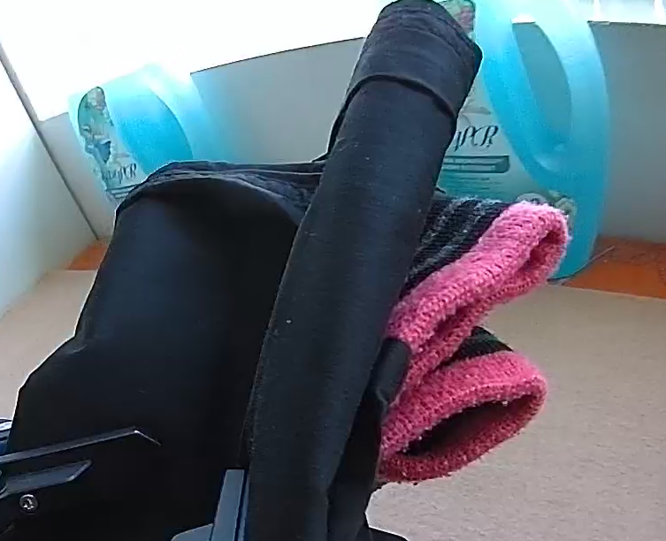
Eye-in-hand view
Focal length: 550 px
### Tell me whether the point at (x=452, y=365) is closer to the camera than the point at (x=278, y=74). Format: JSON
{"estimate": true}

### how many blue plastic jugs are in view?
two jugs

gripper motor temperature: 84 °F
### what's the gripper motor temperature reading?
the gripper motor is reading 84 °F.

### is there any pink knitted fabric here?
yes, there's pink knitted fabric sticking out beside the black cloth.

### How much distance separates the camera from the spot seen at (x=348, y=252)? [cm] Format: JSON
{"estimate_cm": 8.7}

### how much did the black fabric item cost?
can't tell from a photo

